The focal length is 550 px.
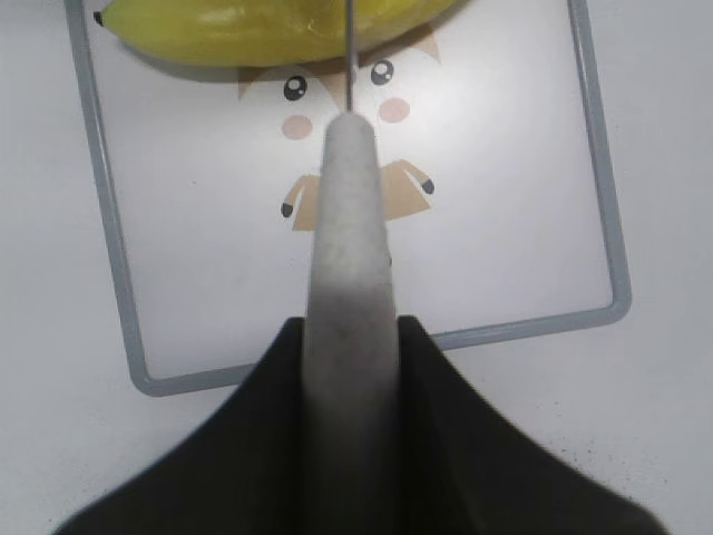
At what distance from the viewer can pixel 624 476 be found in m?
0.245

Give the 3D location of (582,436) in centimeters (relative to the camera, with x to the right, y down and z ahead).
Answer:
(9.9, 8.4, 24.5)

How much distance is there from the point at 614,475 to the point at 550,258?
10.2 centimetres

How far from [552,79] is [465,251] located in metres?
0.081

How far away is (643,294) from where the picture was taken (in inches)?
9.43

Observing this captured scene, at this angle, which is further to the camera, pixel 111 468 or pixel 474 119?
pixel 111 468

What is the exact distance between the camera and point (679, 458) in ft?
0.797

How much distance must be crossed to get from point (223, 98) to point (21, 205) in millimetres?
107

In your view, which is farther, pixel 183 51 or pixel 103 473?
pixel 103 473

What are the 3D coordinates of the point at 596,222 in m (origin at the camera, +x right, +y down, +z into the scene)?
(0.102, -0.010, 0.235)

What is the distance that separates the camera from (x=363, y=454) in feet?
0.298

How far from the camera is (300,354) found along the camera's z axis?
105mm

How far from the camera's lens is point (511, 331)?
0.785 feet

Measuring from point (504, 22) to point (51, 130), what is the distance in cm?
20.6

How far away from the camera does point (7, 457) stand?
260 millimetres

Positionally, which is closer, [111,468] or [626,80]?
[626,80]

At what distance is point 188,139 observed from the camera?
243 mm

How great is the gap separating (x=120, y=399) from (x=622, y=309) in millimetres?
228

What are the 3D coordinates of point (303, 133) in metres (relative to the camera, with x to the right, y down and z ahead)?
(-0.024, -0.050, 0.240)

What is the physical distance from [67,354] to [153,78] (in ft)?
0.436

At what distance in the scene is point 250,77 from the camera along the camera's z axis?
240 mm
